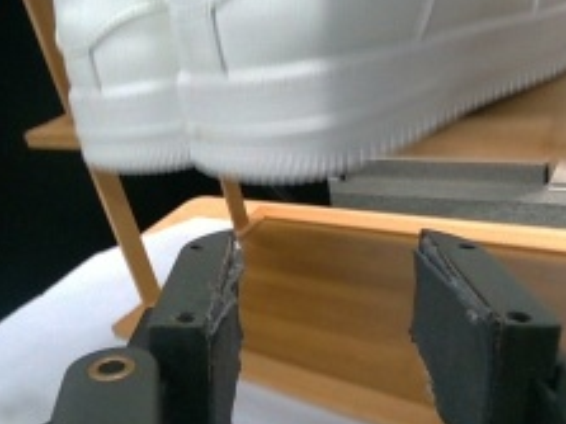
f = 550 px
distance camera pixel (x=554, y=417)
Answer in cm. around 6.8cm
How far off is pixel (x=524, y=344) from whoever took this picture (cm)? around 7.1cm
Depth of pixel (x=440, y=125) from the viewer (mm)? around 222mm
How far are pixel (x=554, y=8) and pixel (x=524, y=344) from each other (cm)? around 21.3cm
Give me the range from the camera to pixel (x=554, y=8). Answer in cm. around 23.7cm
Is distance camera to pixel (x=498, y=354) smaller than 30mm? no
